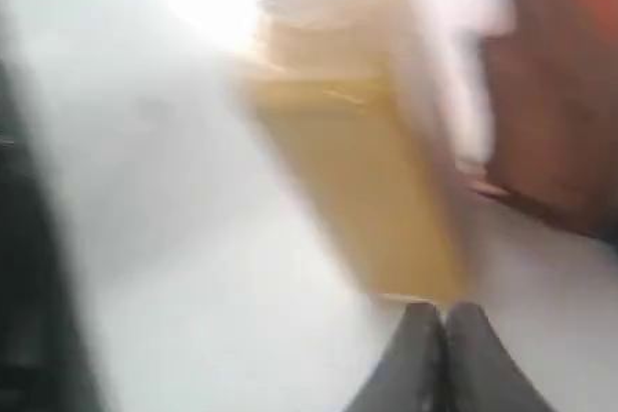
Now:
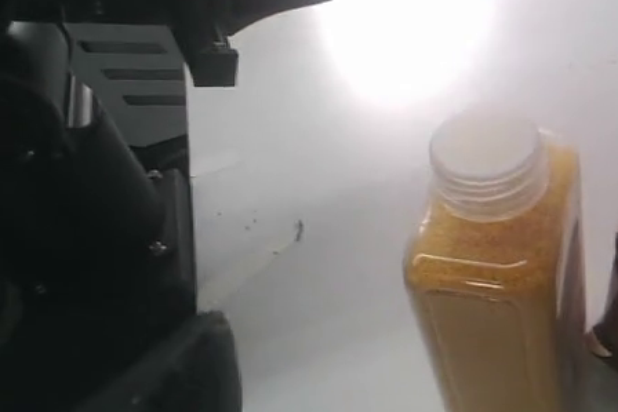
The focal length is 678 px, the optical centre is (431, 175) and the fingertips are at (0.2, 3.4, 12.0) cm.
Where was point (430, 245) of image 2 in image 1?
[266, 63]
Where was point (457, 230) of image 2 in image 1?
[291, 42]
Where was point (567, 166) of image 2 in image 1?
out of view
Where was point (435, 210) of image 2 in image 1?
[266, 24]
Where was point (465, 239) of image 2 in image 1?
[303, 51]
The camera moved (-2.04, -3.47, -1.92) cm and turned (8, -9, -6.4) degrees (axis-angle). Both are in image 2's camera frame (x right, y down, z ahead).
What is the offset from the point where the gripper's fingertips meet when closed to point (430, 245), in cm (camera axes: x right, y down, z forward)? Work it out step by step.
In image 1: (266, 63)
Lens distortion: small
Corrected for the turn = (266, 63) rotated by (-8, 9, 6.4) degrees = (385, 149)
Parallax in y = 149 − 245 = -96 px
Pixels from centre = 149 − 175 = -26 px
Depth = (focal length × move down − pixels from centre × move ahead) ÷ parallax = (678 × (-3.47) − (-26) × (-1.92)) ÷ (-96) = (-2352.66 − 49.92) ÷ (-96) = -2402.58 ÷ (-96) = 25.0 cm
Right of the camera = (x − centre x) × depth ÷ focal length = (430 − 431) × 25.0 ÷ 678 = 0.0 cm
Down from the camera = (y − centre y) × depth ÷ focal length = (245 − 175) × 25.0 ÷ 678 = 2.6 cm
Offset = (right, down, depth) − fingertips = (0.0, 2.6, 25.0) − (0.2, 3.4, 12.0) = (-0.2, -0.8, 13.0) cm
Between the fingers? no
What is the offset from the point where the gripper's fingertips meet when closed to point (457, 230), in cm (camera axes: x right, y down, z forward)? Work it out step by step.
In image 1: (291, 42)
Lens distortion: small
Corrected for the turn = (291, 42) rotated by (-8, 9, 6.4) degrees = (411, 131)
Parallax in y = 131 − 230 = -99 px
Pixels from centre = 131 − 175 = -44 px
Depth = (focal length × move down − pixels from centre × move ahead) ÷ parallax = (678 × (-3.47) − (-44) × (-1.92)) ÷ (-99) = (-2352.66 − 84.48) ÷ (-99) = -2437.14 ÷ (-99) = 24.6 cm
Right of the camera = (x − centre x) × depth ÷ focal length = (457 − 431) × 24.6 ÷ 678 = 0.9 cm
Down from the camera = (y − centre y) × depth ÷ focal length = (230 − 175) × 24.6 ÷ 678 = 2.0 cm
Offset = (right, down, depth) − fingertips = (0.9, 2.0, 24.6) − (0.2, 3.4, 12.0) = (0.7, -1.4, 12.6) cm
Between the fingers? no
